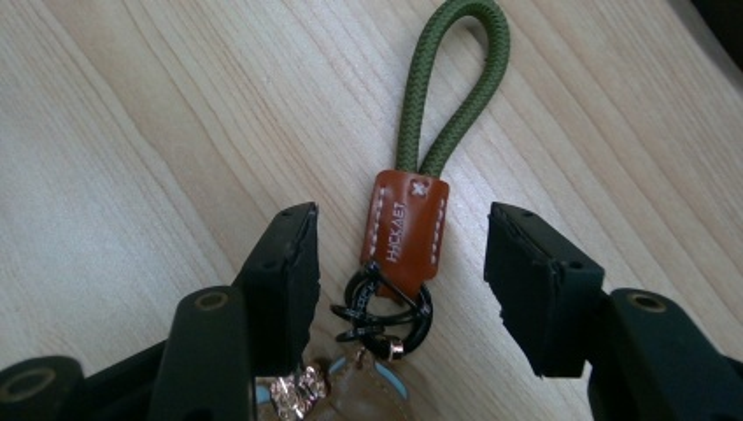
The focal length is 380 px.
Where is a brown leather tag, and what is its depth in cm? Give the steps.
Position in the image: (409, 195)
Opposite edges: (395, 283), (415, 174)
Size in pixels = √((415 − 395)² + (283 − 174)²) = 111 px
Real size ≈ 3.4 cm
Depth = focal length × real size / size in pixels = 380 × 3.4 / 111 = 11.6 cm
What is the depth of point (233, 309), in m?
0.065
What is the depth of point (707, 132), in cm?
13.6
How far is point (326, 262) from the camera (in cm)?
12.9
